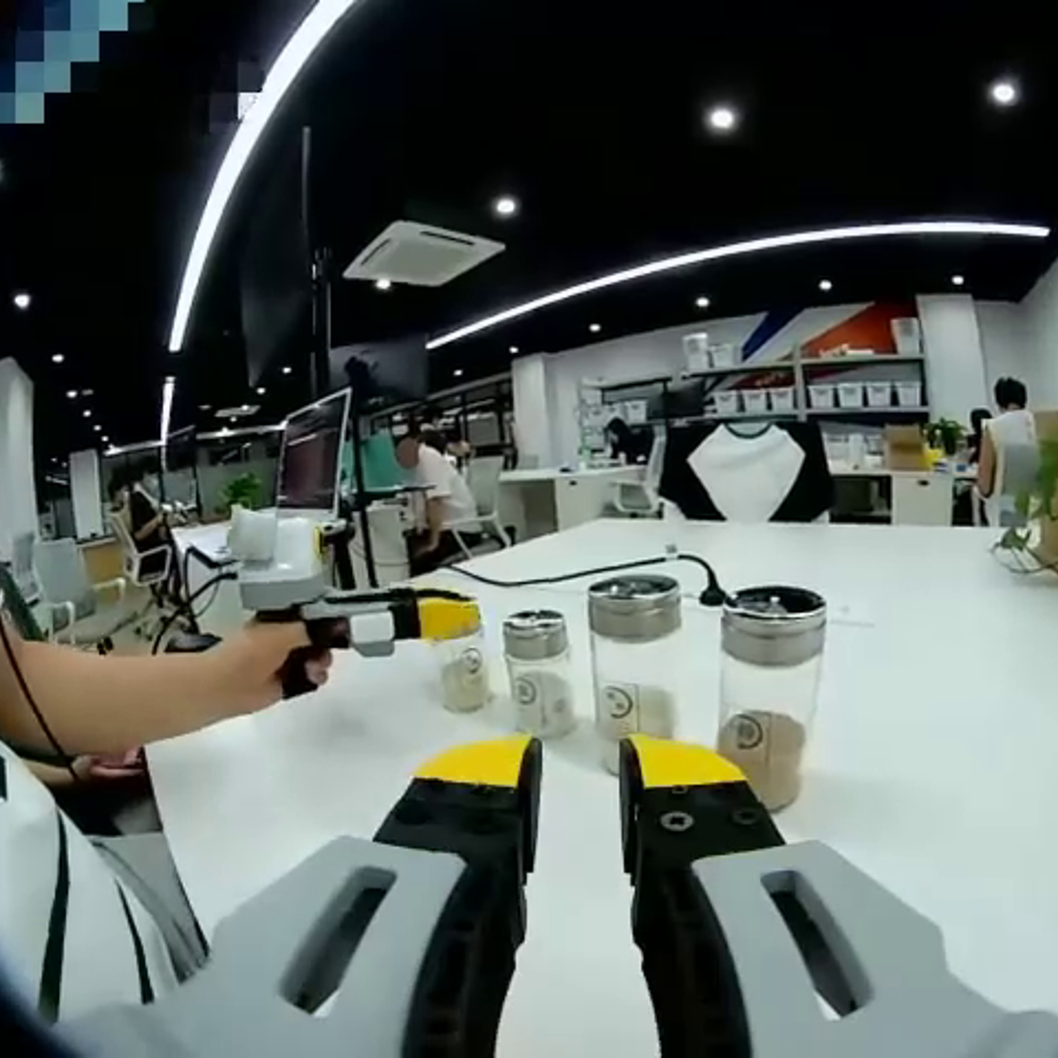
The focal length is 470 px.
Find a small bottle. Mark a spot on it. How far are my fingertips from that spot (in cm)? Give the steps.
Where the fingertips would meet: at (617, 719), depth ≈ 12.8 cm
Small bottle: at (536, 638), depth ≈ 30.3 cm
Ahead = object depth − fingertip depth = 30.3 − 12.8 = 17.5 cm
Right of the fingertips ≈ -3.9 cm
Down from the fingertips ≈ 1.7 cm
Straight-line distance = √(ahead² + right² + down²) = √(17.5² + (-3.9)² + 1.7²) = 18.0 cm
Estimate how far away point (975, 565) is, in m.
0.541
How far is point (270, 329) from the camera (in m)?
0.788
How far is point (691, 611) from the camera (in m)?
0.546
